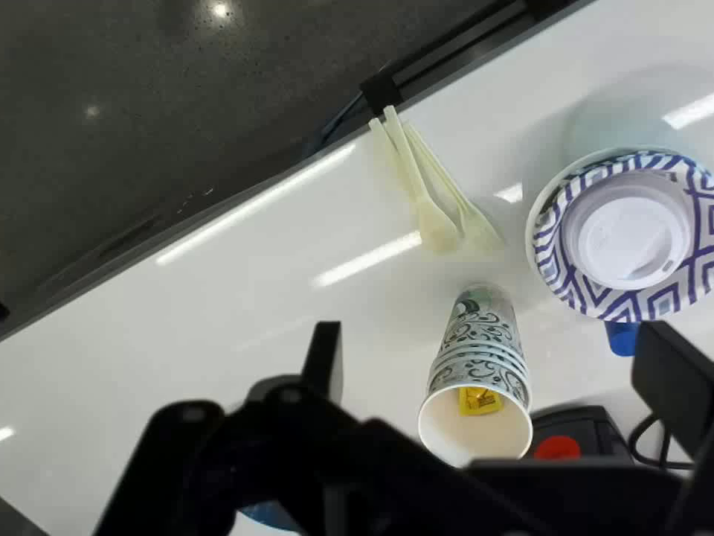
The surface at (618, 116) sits 44 cm from the camera.
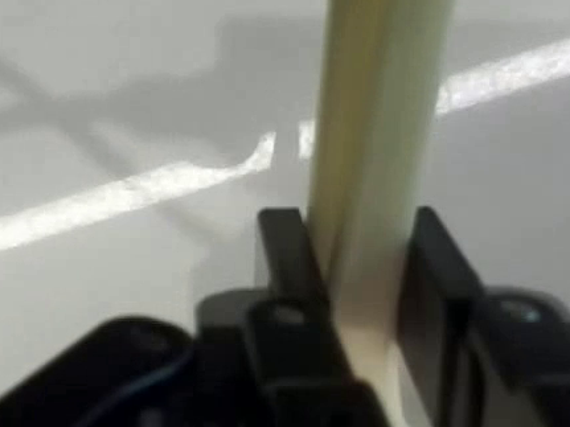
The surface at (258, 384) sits 11 cm from the camera.
